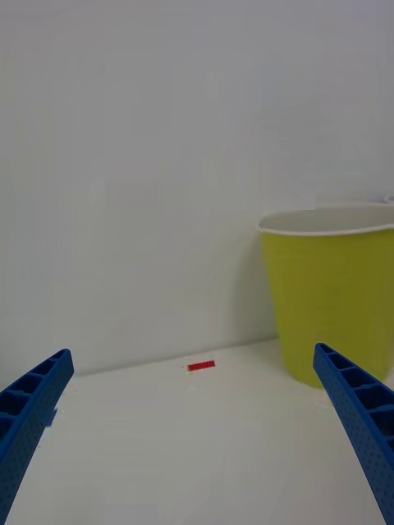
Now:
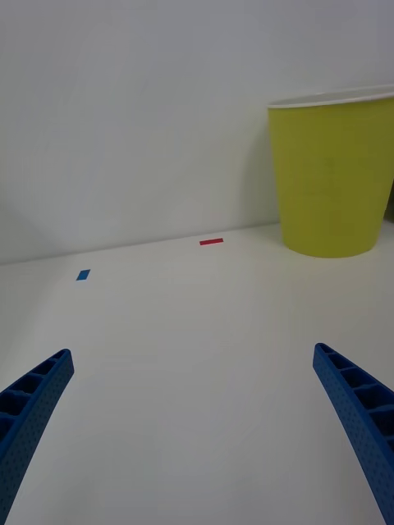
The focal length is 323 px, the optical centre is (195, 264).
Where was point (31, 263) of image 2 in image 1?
out of view
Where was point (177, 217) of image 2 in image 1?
[161, 337]
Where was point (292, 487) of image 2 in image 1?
out of view
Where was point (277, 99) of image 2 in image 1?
[265, 215]
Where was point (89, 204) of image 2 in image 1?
[59, 327]
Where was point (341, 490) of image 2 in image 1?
out of view
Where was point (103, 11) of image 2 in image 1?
[83, 136]
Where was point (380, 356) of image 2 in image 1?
out of view
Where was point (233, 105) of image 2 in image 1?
[220, 221]
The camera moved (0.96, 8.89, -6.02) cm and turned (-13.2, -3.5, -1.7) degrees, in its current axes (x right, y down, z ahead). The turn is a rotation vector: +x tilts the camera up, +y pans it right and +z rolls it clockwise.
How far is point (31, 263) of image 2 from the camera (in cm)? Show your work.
Same point in image 1: out of view, so can't triangulate
Depth: about 67.9 cm
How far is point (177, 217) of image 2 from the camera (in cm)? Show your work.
Same point in image 1: (161, 337)
Lens distortion: small
Without the rotation = (161, 337) rotated by (13.2, 3.5, 1.7) degrees = (181, 260)
Disparity in y = 260 - 217 = 43 px
Pixels from centre = 260 - 264 = -4 px
Depth = (focal length * move down - pixels from centre * move ahead) / disparity = (323 * 8.89 - (-4) * (-6.02)) / 43 = (2871.47 - 24.08) / 43 = 2847.39 / 43 = 66.2 cm
